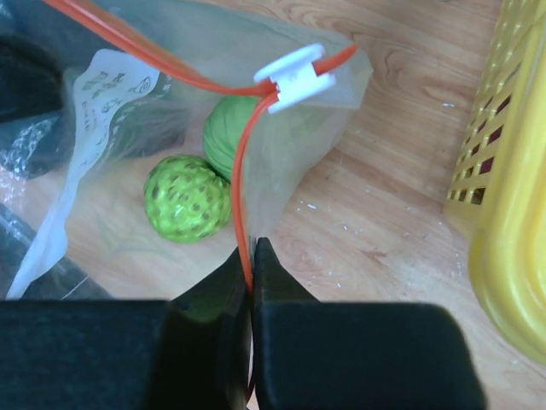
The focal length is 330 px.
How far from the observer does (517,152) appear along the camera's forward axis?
7.2cm

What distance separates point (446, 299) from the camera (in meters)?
0.289

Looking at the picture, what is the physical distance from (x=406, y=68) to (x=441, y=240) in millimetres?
160

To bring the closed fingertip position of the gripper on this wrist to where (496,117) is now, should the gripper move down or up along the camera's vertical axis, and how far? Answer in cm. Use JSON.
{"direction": "up", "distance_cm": 6.3}

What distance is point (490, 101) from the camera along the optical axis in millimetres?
210

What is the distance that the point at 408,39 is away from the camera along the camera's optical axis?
0.998 ft

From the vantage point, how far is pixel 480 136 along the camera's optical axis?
199mm

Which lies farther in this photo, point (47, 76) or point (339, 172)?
point (339, 172)

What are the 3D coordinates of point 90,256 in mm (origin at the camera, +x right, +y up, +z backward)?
(-224, -67, -409)

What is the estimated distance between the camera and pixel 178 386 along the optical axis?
40 mm

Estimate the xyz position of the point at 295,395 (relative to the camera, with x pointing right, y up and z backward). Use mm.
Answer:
(2, -17, -28)

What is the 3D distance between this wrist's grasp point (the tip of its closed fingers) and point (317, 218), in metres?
0.183

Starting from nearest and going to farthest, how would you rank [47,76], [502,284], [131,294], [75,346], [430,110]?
1. [75,346]
2. [502,284]
3. [47,76]
4. [430,110]
5. [131,294]

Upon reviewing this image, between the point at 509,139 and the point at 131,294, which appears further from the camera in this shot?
the point at 131,294

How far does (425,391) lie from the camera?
28 millimetres

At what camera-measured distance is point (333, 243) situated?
319mm

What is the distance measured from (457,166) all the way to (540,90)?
220 millimetres

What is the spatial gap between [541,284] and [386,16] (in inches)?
12.34

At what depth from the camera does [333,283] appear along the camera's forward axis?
318 millimetres

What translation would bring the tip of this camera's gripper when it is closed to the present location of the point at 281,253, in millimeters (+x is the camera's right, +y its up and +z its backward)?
(18, -31, -184)

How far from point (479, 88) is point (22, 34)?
0.291 metres

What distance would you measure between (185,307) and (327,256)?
260mm

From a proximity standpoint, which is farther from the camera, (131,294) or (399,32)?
(131,294)

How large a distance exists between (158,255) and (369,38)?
1.035 ft

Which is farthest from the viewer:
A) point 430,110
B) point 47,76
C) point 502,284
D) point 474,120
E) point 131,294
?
point 131,294

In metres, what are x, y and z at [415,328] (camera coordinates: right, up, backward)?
(0.014, -0.012, -0.032)

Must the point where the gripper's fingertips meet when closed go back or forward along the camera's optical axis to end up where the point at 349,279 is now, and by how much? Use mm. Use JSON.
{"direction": "forward", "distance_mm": 164}
